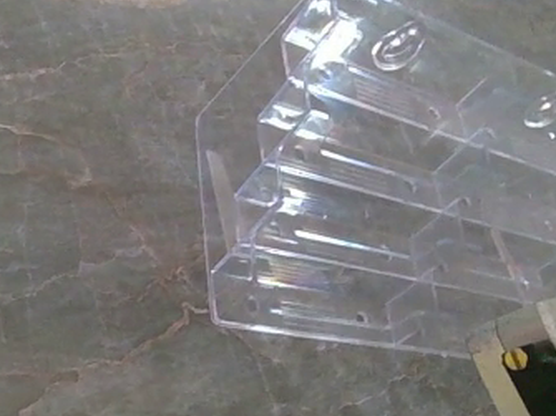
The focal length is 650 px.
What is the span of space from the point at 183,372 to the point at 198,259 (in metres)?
0.050

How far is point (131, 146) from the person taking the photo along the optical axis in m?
0.278

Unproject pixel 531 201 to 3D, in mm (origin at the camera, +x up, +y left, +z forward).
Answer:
(3, -127, 353)

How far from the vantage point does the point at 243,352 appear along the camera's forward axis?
0.265 m

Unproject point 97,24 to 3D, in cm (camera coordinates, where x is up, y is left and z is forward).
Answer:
(8.7, 8.5, 29.9)

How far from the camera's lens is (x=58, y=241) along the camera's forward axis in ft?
0.775

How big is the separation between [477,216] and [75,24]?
0.685ft

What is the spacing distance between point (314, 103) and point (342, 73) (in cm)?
1.7

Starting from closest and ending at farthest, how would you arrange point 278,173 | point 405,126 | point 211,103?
1. point 278,173
2. point 405,126
3. point 211,103

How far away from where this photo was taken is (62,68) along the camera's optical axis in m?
0.275

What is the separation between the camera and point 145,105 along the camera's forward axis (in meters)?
0.294

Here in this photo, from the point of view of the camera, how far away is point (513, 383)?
0.180 m

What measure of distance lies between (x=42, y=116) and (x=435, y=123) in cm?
17.0

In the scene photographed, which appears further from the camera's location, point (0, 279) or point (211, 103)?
point (211, 103)

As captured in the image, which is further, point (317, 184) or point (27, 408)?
point (317, 184)

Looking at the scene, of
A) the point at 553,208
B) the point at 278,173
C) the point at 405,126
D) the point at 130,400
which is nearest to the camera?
the point at 130,400

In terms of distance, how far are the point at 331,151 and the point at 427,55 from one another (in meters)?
0.059

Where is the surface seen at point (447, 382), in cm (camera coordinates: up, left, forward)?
(-8.5, -8.1, 33.1)

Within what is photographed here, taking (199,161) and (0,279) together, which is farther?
(199,161)

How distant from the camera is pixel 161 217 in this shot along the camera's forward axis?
271 millimetres

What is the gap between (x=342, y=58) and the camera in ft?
0.858

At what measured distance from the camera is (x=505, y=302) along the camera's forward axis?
0.388m

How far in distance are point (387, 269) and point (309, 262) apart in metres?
0.035
